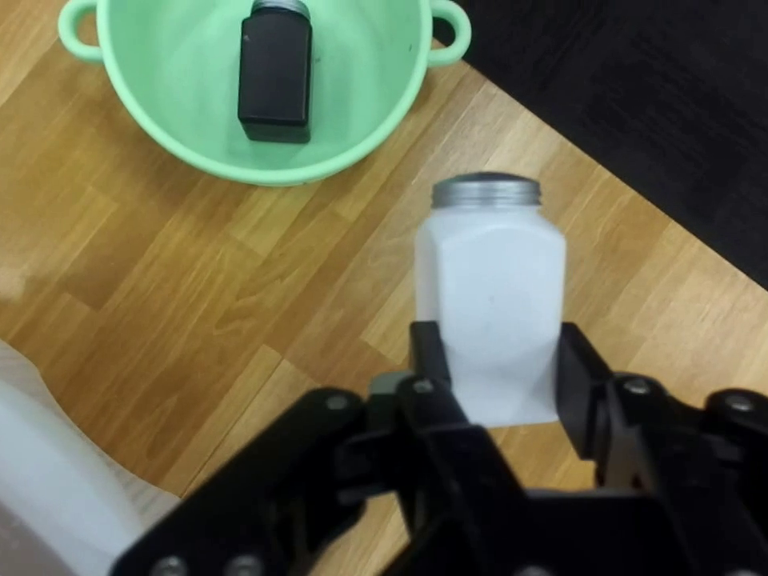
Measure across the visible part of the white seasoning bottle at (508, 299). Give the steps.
Physical span ≈ 4.0 cm
Opposite edges: (416, 299), (562, 299)
Span in pixels = 562 - 416 = 146 px
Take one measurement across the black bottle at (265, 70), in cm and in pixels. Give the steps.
Physical span ≈ 3.5 cm
Opposite edges: (240, 70), (311, 71)
Span in pixels = √((311 - 240)² + (71 - 70)²) = 71 px
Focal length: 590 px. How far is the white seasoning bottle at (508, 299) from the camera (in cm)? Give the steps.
Distance = focal length · physical span / span in pixels = 590 · 4.0 / 146 = 16.2 cm
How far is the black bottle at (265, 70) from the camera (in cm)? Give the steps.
Distance = focal length · physical span / span in pixels = 590 · 3.5 / 71 = 29.1 cm
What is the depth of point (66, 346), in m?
0.317
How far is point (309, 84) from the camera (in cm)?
29.7
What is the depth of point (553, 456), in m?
0.340
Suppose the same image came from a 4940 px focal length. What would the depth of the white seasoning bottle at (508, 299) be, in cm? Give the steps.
Distance = focal length · physical span / span in pixels = 4940 · 4.0 / 146 = 135.3 cm
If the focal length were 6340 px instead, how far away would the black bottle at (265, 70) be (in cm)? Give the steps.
Distance = focal length · physical span / span in pixels = 6340 · 3.5 / 71 = 312.5 cm
